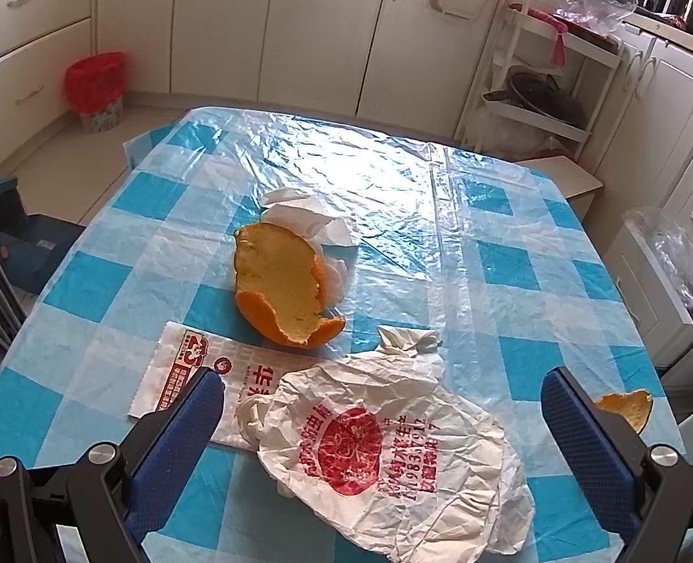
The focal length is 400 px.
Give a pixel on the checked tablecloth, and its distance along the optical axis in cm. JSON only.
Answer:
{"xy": [512, 279], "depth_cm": 32.5}

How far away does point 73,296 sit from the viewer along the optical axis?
23.2 cm

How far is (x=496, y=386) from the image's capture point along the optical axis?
24.4 centimetres

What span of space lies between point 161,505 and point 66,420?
0.522 ft

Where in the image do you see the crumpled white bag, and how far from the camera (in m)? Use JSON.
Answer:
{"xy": [396, 460], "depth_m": 0.195}

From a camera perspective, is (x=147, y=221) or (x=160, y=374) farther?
(x=147, y=221)

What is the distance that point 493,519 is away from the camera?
16.0cm

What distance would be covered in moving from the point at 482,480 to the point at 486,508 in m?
0.02

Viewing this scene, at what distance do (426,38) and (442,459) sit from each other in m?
1.27

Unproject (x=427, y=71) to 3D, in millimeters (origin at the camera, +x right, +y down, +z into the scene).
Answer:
(260, -700, 1173)

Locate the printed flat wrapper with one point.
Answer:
(190,376)

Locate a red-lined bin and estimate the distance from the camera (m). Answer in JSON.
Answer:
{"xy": [96, 89], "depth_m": 1.047}

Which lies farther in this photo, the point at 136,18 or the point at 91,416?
the point at 136,18

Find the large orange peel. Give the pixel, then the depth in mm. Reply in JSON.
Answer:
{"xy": [286, 286], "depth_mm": 260}

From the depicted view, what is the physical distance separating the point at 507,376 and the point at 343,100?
4.122ft

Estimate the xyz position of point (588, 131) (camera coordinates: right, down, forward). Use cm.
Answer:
(75.5, -46.7, 101.6)

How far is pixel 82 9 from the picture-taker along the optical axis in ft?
3.15

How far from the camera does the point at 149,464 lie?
7.1cm

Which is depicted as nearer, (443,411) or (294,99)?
(443,411)

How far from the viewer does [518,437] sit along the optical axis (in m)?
0.22

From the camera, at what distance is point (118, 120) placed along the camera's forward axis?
47.54 inches

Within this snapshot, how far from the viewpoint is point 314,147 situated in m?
0.43
